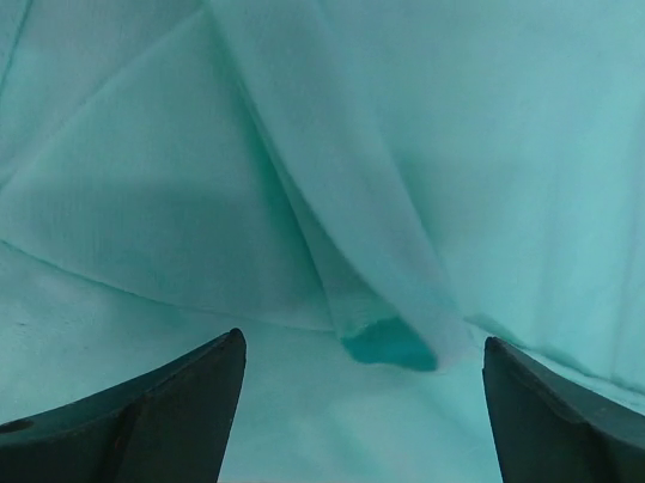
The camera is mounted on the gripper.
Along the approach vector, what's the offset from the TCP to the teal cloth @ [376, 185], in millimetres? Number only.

65

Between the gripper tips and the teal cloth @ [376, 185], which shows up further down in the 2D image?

the gripper tips

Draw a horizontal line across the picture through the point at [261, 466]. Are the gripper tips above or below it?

above

